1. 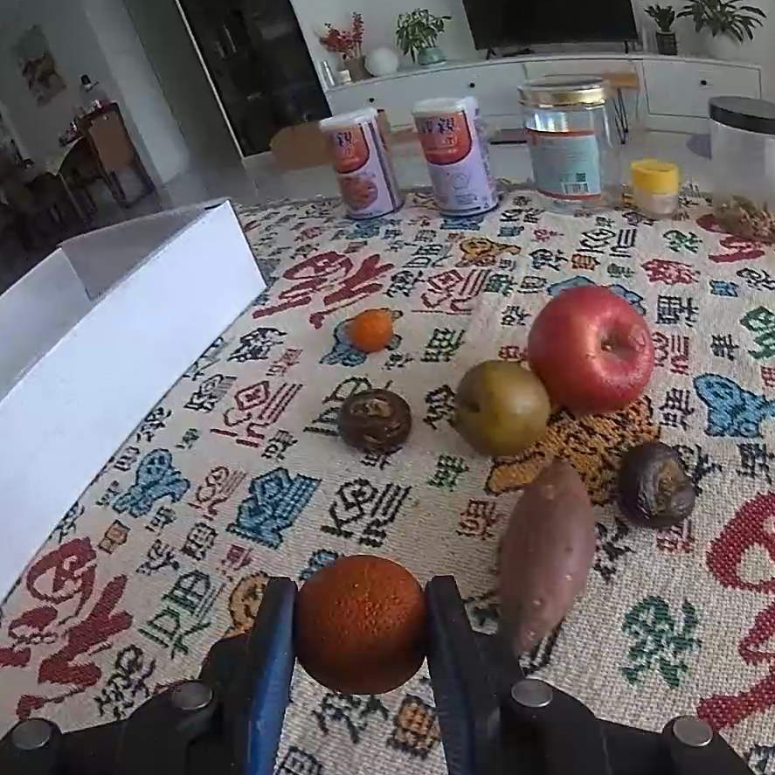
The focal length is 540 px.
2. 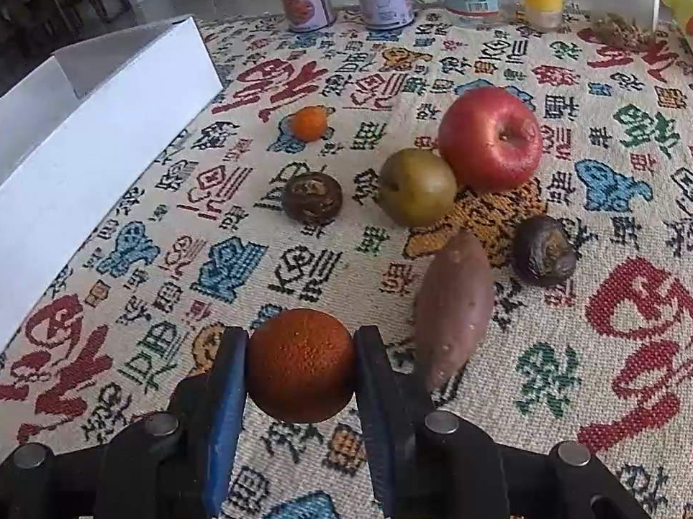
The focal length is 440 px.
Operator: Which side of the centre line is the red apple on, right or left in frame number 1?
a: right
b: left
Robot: a
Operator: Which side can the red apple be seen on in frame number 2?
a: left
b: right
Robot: b
